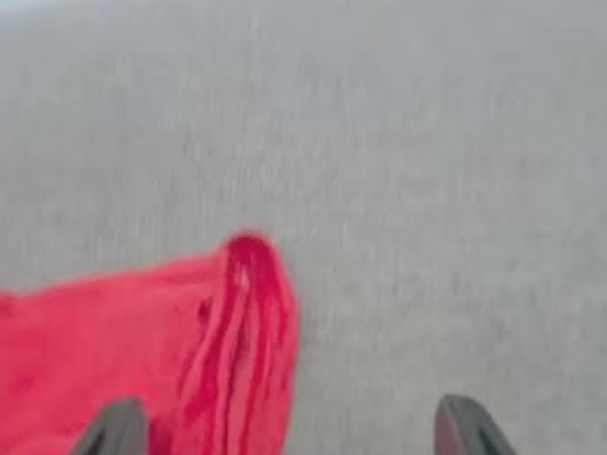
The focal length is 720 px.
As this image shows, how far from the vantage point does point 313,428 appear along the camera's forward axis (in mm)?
217

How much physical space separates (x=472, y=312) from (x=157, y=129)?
0.511ft

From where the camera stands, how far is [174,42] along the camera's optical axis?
350 millimetres

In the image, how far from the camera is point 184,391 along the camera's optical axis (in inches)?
8.45

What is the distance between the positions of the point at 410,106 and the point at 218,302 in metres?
0.122

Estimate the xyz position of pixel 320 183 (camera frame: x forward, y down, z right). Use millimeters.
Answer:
(278, -16, 6)

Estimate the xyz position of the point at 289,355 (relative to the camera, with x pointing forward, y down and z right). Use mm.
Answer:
(226, 41, -5)

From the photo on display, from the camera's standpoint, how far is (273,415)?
217 mm

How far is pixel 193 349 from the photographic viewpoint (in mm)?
224

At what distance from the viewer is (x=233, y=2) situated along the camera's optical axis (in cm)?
36.4

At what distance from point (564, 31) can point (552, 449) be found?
191mm

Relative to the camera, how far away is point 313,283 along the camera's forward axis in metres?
0.249

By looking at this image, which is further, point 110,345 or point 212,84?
point 212,84

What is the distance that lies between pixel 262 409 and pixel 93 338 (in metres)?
0.063

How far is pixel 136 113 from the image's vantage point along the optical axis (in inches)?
12.50

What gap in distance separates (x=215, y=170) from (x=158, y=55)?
3.43 inches

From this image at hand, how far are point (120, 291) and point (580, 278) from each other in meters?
0.154

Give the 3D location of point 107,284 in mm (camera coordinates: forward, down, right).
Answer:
(247, 20, -68)

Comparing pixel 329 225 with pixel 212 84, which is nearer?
pixel 329 225

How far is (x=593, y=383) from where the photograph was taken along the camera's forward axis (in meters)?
0.217
